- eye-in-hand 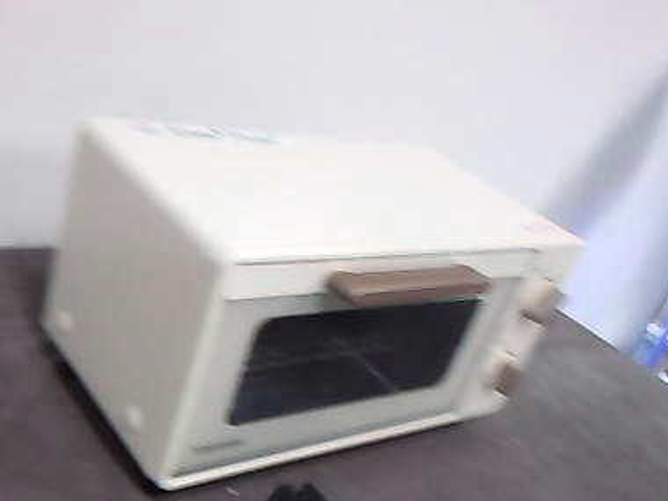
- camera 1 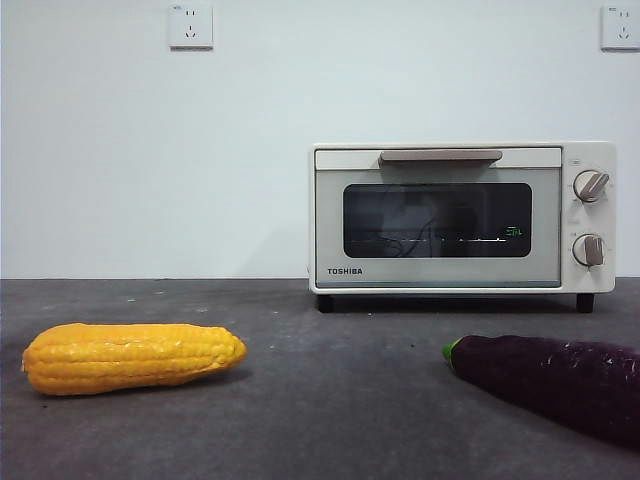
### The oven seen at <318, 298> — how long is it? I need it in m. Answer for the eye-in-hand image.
Roughly 0.415 m.

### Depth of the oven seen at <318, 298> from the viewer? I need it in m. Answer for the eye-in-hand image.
Estimated at 0.499 m.

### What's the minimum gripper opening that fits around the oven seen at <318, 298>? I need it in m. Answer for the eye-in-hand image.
0.267 m wide.

